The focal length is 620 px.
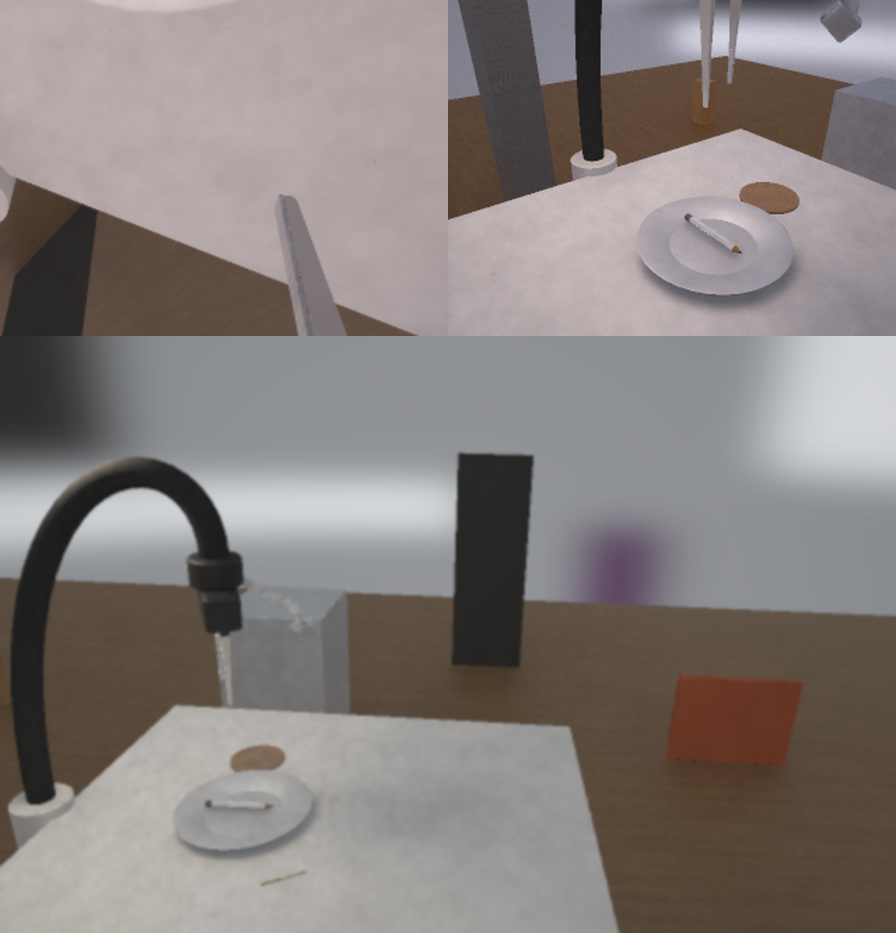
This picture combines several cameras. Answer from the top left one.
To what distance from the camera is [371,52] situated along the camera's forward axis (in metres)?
0.389

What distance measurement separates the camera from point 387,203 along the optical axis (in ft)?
1.673

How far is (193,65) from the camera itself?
390 mm

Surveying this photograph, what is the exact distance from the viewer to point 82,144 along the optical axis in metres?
0.444

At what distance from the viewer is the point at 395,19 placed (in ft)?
1.214

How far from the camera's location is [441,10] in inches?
14.43
